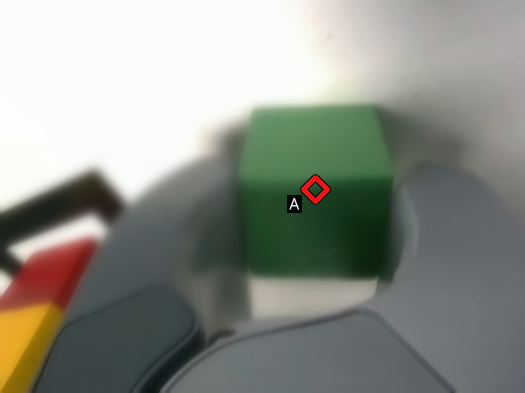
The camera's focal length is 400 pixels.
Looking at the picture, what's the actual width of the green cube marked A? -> About 38mm
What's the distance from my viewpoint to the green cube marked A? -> About 100mm
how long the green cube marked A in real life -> About 53mm
